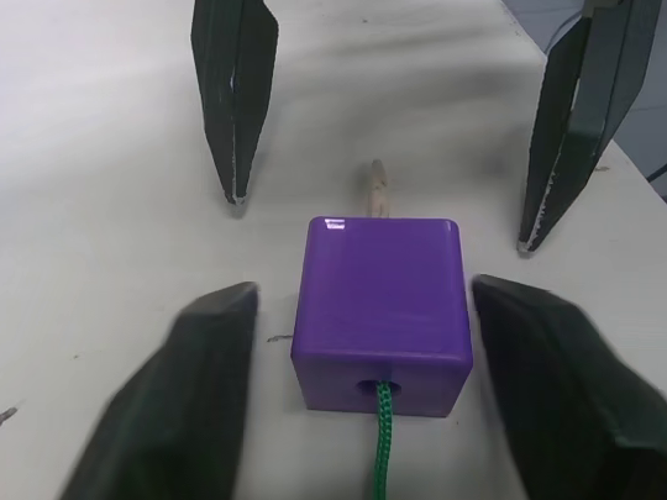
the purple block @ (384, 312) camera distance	0.08 meters
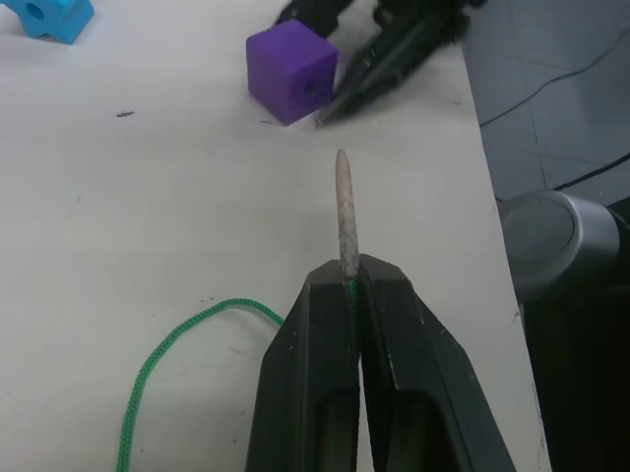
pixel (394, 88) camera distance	0.19 meters
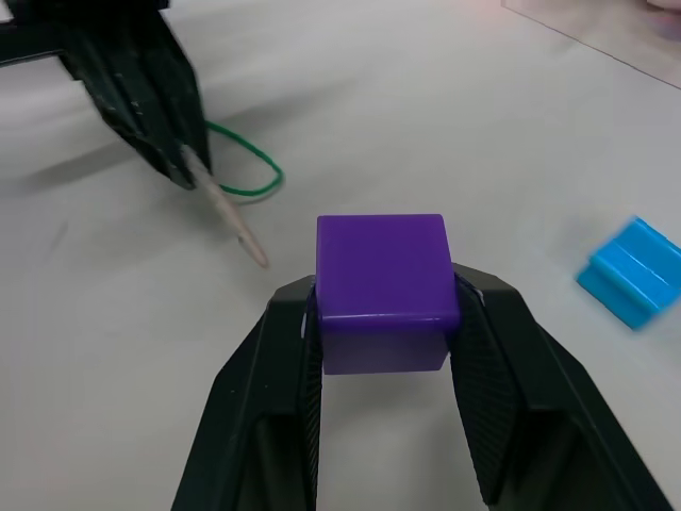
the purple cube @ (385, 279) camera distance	0.08 meters
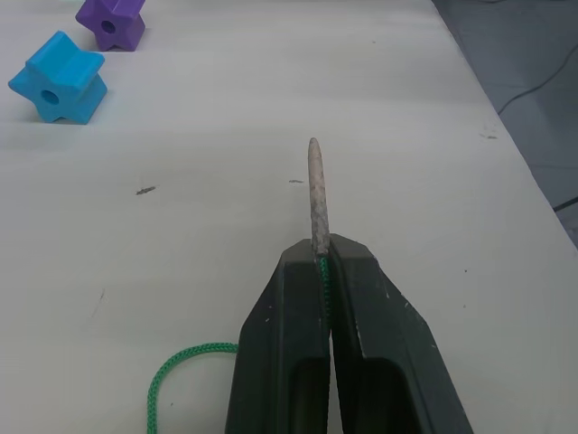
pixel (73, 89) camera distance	0.16 meters
